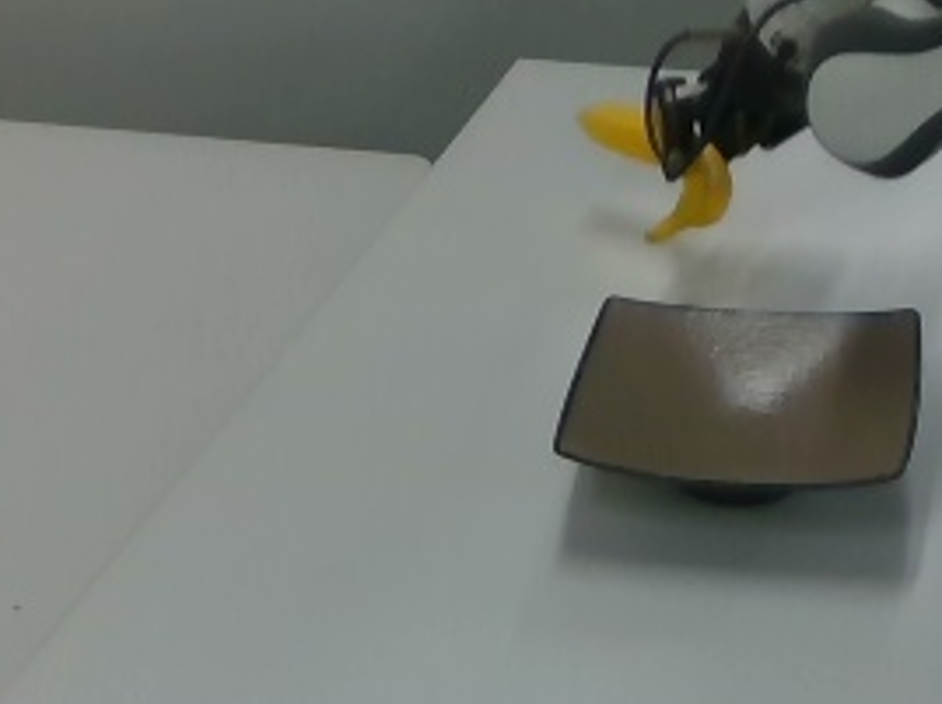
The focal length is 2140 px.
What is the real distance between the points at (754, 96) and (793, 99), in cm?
2.6
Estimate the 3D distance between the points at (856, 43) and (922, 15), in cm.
4.0
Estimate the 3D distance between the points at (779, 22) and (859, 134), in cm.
15.4
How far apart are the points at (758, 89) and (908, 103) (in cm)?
21.8
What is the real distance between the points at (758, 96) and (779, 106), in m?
0.017
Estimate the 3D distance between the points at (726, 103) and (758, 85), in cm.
4.7
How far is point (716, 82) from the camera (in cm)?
144.9
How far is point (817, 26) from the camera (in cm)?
134.9
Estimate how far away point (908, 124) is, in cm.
123.1
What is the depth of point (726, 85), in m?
1.448
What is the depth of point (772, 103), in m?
1.432
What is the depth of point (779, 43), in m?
1.377
